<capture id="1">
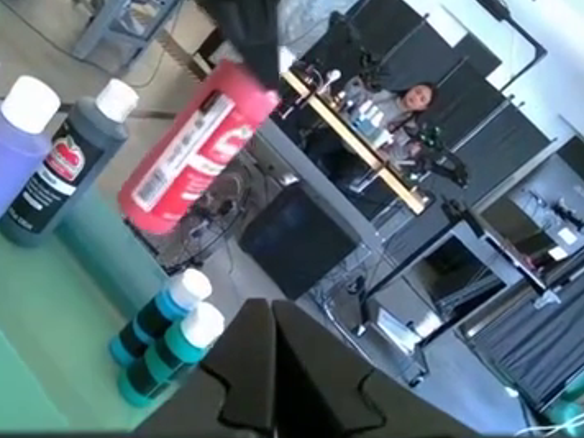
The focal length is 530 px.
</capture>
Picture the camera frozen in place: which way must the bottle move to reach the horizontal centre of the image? right
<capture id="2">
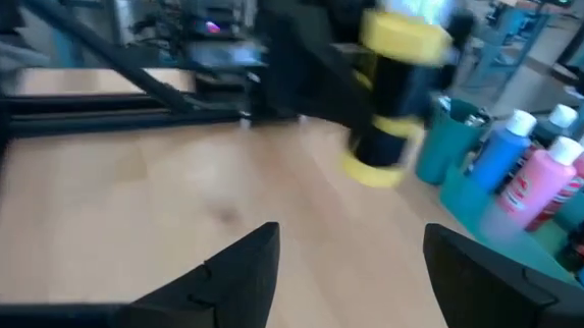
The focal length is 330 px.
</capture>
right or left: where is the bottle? right
